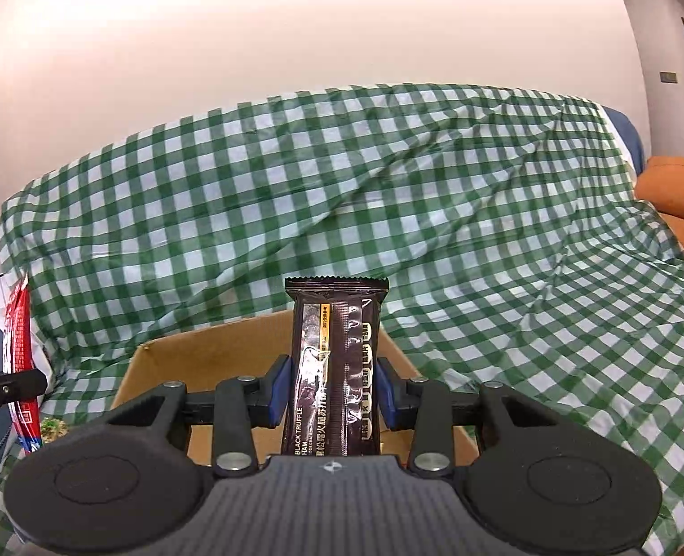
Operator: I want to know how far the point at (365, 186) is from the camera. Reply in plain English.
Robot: I'd say 61.5 cm.
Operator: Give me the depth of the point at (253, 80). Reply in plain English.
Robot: Approximately 64.9 cm.
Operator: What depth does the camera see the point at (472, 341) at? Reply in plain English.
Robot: I'd estimate 49.2 cm.
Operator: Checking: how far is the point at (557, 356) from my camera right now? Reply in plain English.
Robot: Roughly 41.5 cm from the viewpoint.
